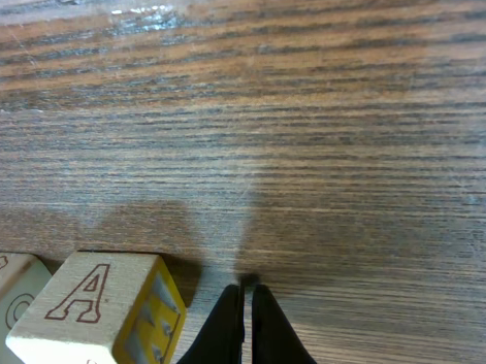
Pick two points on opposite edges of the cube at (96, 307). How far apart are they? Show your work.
True span ~ 4.2 cm
Edge pixels: (29, 307), (184, 307)
Span in pixels = 184 - 29 = 155 px
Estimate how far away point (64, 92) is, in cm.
7.0
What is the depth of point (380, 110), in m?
0.061
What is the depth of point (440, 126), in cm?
6.0
